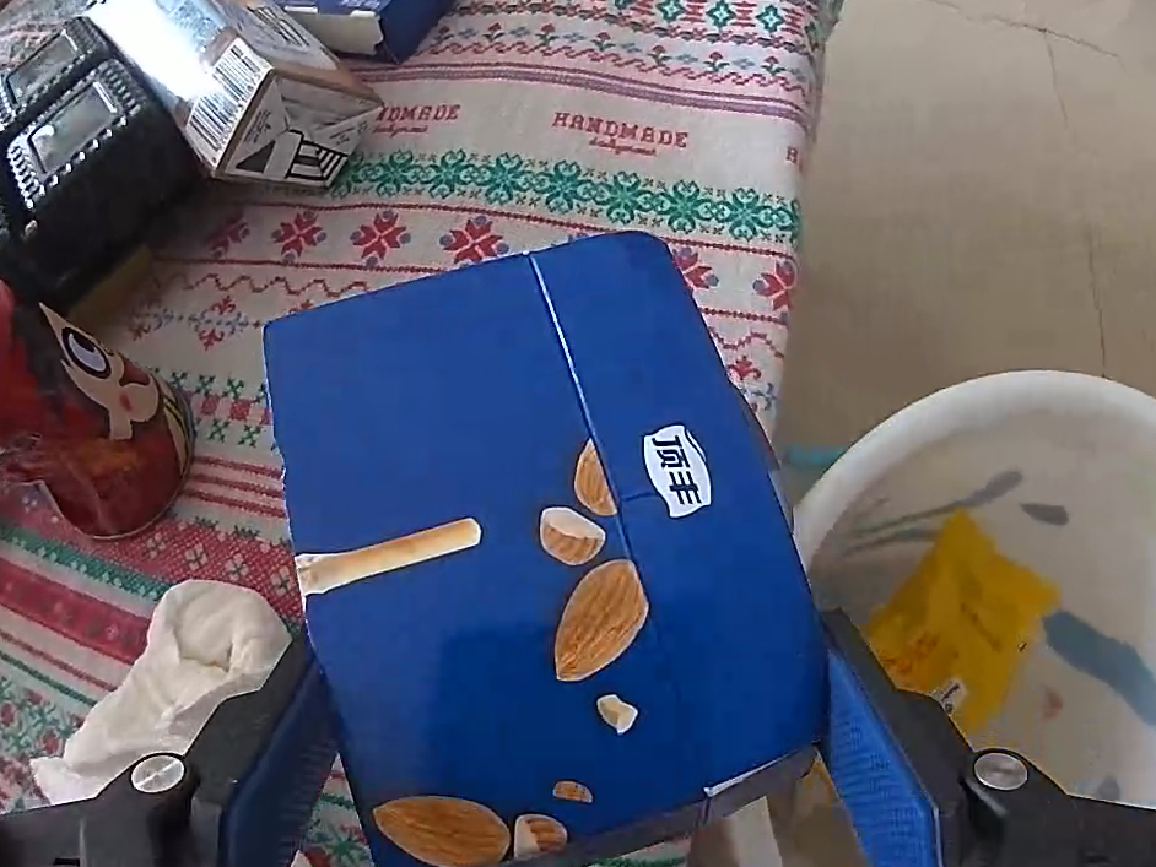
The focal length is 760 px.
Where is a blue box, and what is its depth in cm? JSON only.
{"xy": [449, 401], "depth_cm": 11.0}
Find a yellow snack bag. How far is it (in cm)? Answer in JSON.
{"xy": [954, 634], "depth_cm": 25.7}
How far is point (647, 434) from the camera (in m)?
0.109
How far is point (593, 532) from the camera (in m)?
0.104
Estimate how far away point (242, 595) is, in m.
0.151
